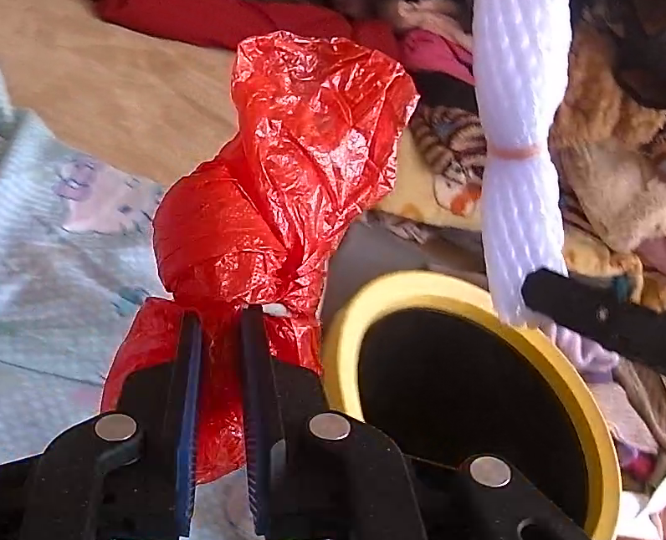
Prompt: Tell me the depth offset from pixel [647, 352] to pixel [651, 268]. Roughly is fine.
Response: Around 761 mm deeper.

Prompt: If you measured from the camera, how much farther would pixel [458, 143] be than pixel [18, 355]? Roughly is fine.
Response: Something like 585 mm.

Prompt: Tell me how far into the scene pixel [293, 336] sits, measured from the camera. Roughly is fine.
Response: That's 126 mm.

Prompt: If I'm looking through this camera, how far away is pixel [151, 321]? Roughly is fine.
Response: Roughly 119 mm from the viewpoint.

